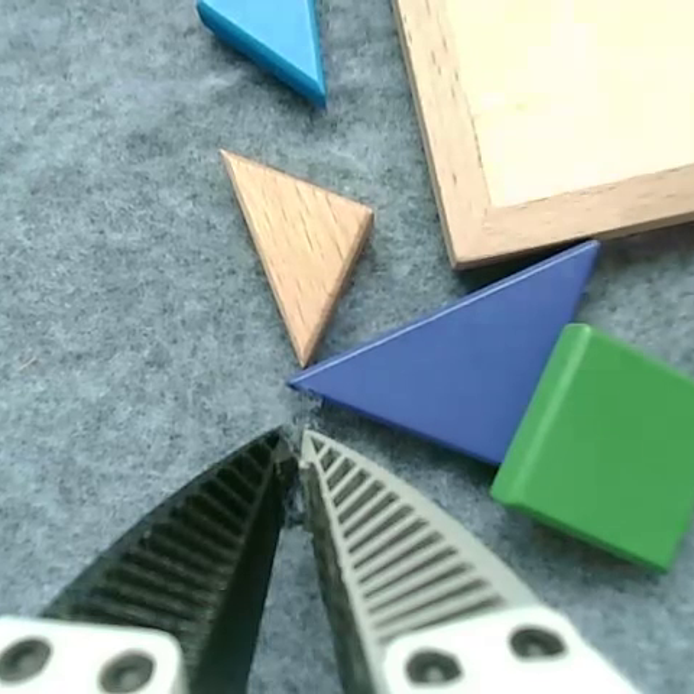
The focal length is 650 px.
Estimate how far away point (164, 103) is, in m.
0.145
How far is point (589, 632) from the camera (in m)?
0.128
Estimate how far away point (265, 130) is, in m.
0.142
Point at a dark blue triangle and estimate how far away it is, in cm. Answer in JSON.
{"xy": [472, 363], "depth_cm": 12.6}
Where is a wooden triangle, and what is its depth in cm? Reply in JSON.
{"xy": [307, 246], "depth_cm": 13.2}
